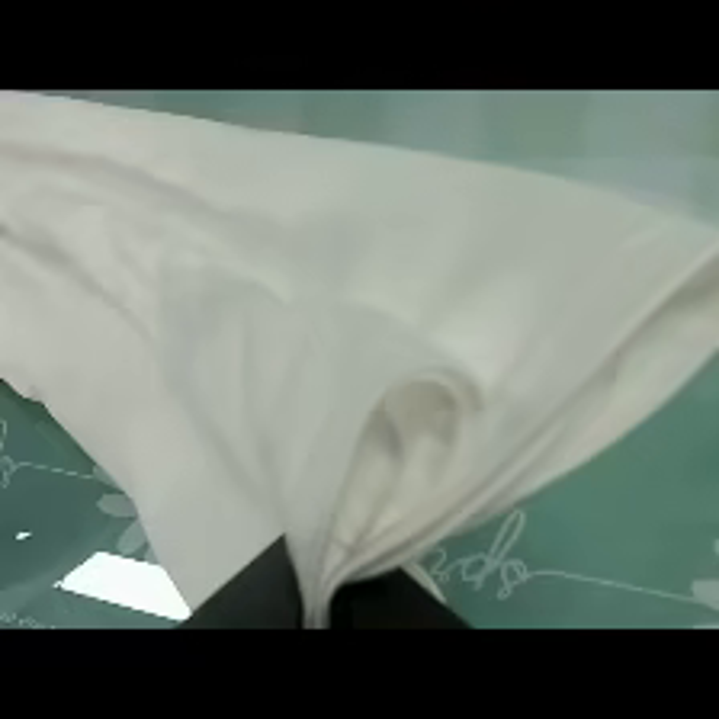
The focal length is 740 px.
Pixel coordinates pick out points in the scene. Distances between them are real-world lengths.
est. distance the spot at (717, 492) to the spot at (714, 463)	0.012m
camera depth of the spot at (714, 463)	0.294m
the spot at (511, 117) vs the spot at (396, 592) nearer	the spot at (396, 592)
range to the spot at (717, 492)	0.296m
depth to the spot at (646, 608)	0.320m
